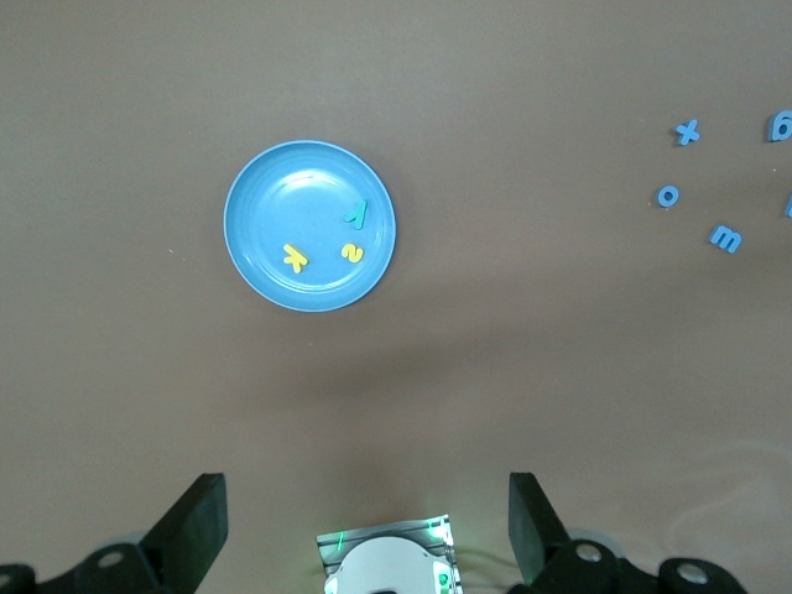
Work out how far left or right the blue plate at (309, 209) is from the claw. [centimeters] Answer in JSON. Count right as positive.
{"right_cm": -9.6}
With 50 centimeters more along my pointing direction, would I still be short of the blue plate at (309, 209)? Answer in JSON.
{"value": false}
